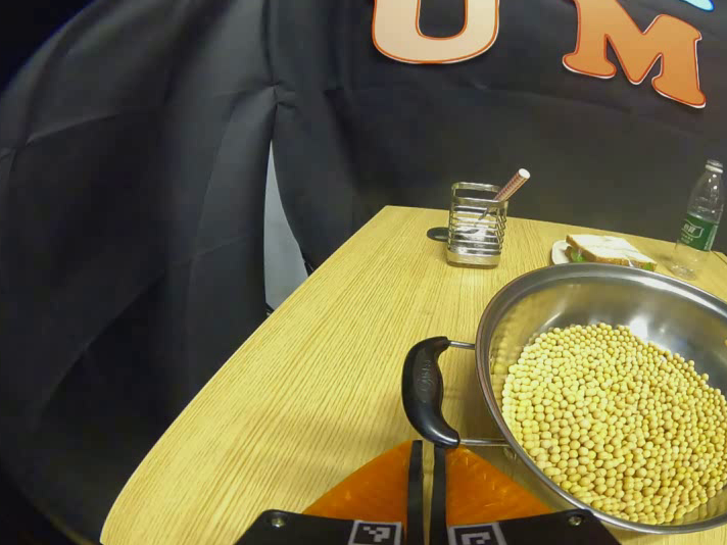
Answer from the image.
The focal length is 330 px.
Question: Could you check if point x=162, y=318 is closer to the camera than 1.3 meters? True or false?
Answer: true

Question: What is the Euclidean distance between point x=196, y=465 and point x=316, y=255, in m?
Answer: 0.742

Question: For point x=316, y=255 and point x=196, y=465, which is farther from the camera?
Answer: point x=316, y=255

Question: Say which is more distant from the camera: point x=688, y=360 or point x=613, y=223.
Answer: point x=613, y=223

